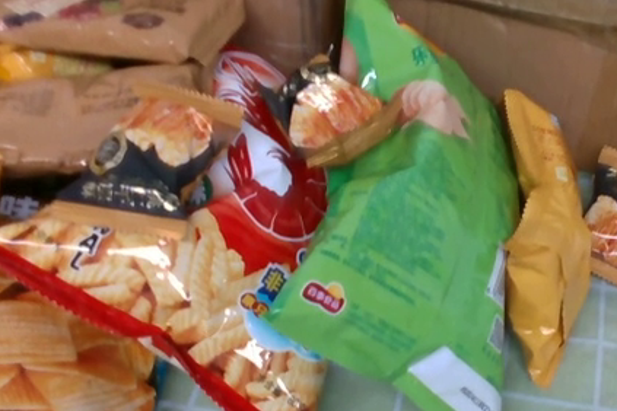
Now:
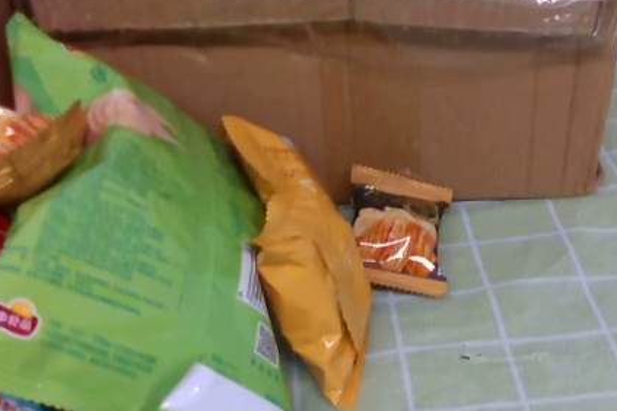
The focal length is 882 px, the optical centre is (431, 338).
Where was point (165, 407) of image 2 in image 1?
[411, 371]
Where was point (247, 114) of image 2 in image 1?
[526, 87]
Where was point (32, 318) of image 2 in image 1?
[340, 299]
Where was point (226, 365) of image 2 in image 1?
[464, 351]
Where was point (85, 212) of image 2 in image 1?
[392, 211]
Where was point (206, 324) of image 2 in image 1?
[458, 315]
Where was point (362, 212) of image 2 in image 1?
[600, 199]
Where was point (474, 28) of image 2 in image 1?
out of view
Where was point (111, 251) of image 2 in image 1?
[404, 247]
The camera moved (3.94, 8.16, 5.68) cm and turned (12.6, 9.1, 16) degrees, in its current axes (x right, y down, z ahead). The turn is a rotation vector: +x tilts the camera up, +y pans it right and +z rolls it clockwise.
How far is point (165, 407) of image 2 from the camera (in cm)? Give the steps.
Same point in image 1: (411, 371)
Lens distortion: small
Without the rotation = (411, 371) rotated by (-12.6, -9.1, -16) degrees = (306, 595)
Disparity in y = 595 − 407 = 188 px
Pixels from centre = 595 − 338 = 257 px
Depth = (focal length × move down − pixels from centre × move ahead) ÷ disparity = (882 × 8.16 − 257 × 5.68) ÷ 188 = (7197.12 − 1459.76) ÷ 188 = 5737.36 ÷ 188 = 30.5 cm
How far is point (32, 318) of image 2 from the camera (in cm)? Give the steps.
Same point in image 1: (340, 299)
Lens distortion: small
Without the rotation = (340, 299) rotated by (-12.6, -9.1, -16) degrees = (213, 543)
Disparity in y = 543 − 318 = 225 px
Pixels from centre = 543 − 338 = 205 px
Depth = (focal length × move down − pixels from centre × move ahead) ÷ disparity = (882 × 8.16 − 205 × 5.68) ÷ 225 = (7197.12 − 1164.4) ÷ 225 = 6032.72 ÷ 225 = 26.8 cm
